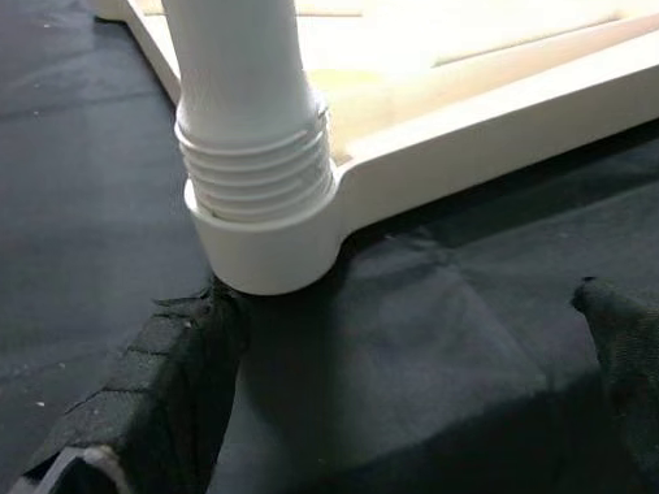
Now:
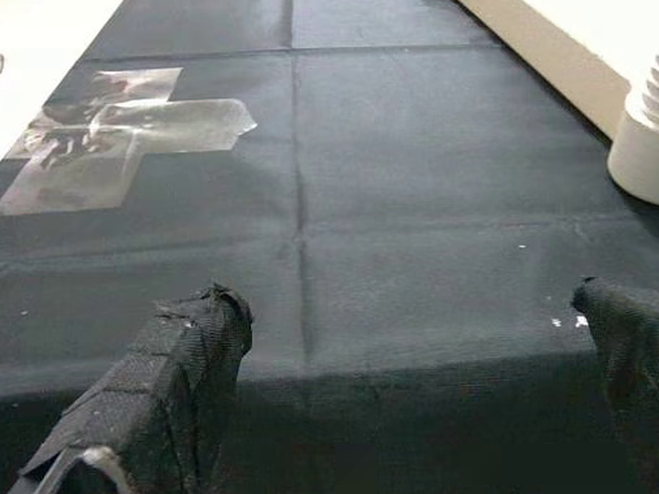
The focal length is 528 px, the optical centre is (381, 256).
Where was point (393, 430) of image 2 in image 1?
out of view
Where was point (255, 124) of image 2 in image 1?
out of view
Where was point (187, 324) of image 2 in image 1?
on the gripper
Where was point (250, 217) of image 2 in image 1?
out of view
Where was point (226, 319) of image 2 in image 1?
on the gripper
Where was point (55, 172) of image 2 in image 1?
out of view
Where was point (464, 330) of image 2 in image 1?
out of view
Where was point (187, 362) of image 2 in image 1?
on the gripper
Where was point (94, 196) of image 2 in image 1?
out of view
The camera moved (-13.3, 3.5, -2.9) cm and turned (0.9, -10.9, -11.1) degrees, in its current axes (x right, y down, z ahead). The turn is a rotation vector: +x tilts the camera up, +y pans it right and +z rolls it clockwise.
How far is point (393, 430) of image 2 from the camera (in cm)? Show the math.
Match in image 1: out of view, so can't triangulate
Depth by eye ≈ 17.3 cm
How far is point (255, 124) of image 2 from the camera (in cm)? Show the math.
Match in image 1: out of view, so can't triangulate
Depth by eye ≈ 28.6 cm
